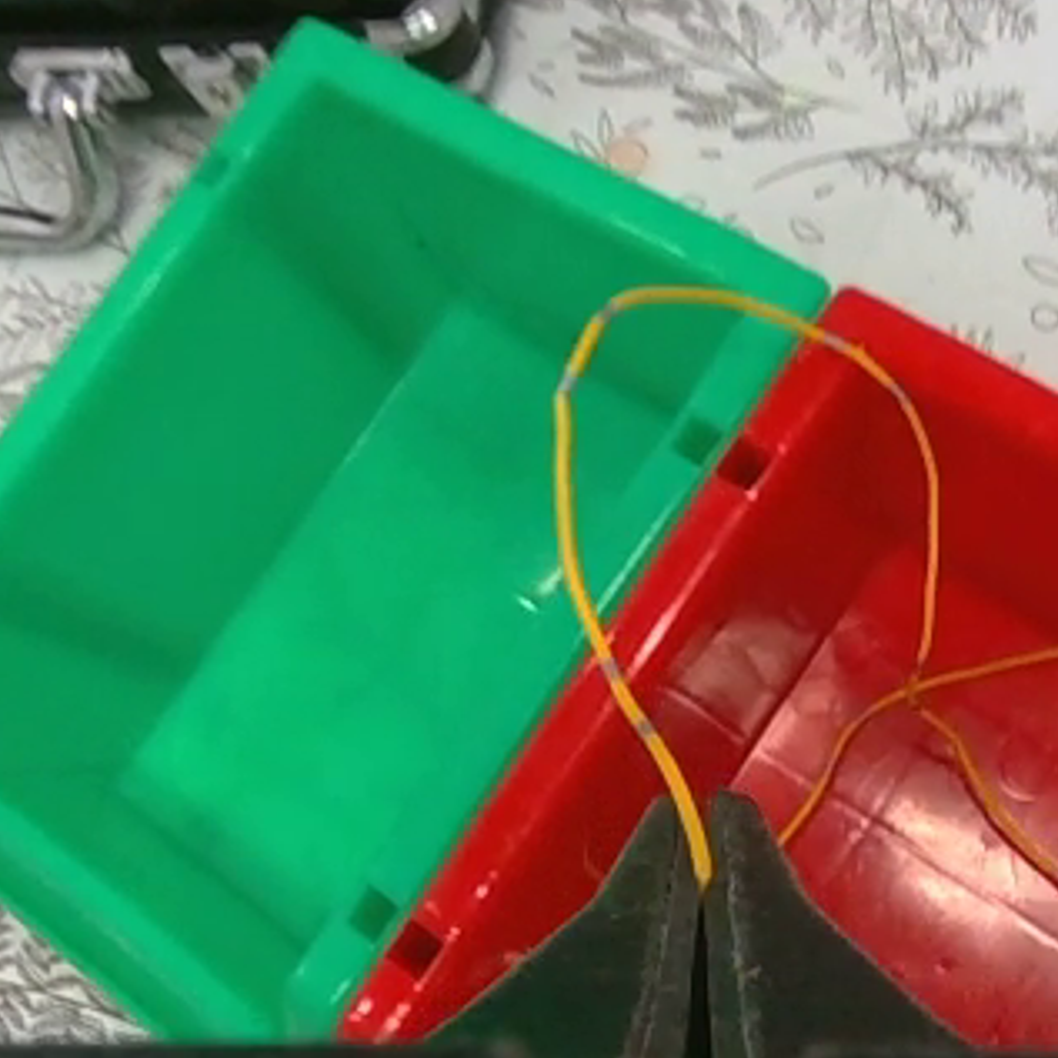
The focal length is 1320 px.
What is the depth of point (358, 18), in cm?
29.9
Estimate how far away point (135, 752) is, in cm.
29.9
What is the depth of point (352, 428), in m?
0.305
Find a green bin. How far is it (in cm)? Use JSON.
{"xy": [231, 629], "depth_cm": 30.3}
